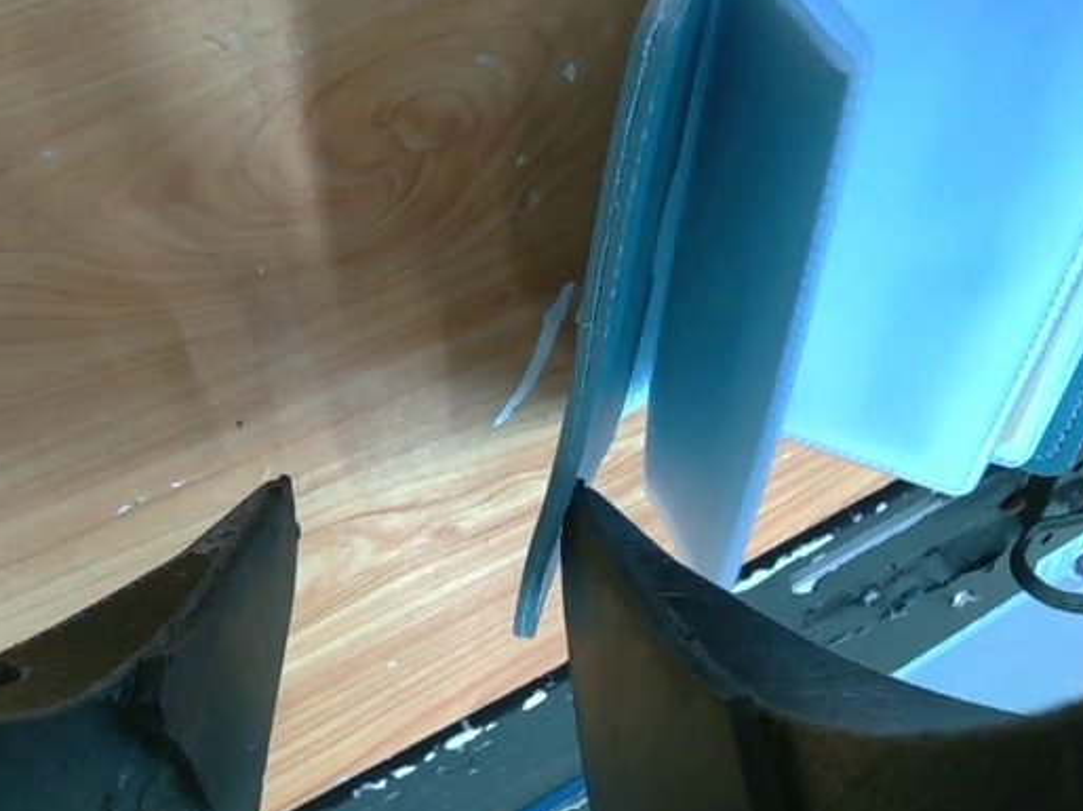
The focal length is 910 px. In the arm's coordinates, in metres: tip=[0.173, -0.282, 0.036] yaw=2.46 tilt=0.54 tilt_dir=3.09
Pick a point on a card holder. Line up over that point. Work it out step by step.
Card holder: pixel (951, 76)
Spot straight below the gripper: (363, 412)
Error right in the picture ≈ 0.077 m
Error up in the picture ≈ 0.064 m
Picture right, in the arm's axes = (cos(yaw), sin(yaw)) = (cos(2.46), sin(2.46)) = (-0.777, 0.630)
Picture up, in the arm's axes = (-sin(yaw), cos(yaw)) = (-0.630, -0.777)
Move = error right · picture right + error up · picture up = 0.077 · (-0.777, 0.630) + 0.064 · (-0.630, -0.777) = (-0.100, -0.001) m
New position = tip + move = (0.173, -0.282) + (-0.100, -0.001) = (0.073, -0.283) m
Distance to move = √((-0.100)² + (-0.001)²) = 0.100 m
Lined up to begin with (within 0.02 m)? 0.100 ≥ 0.02, so no
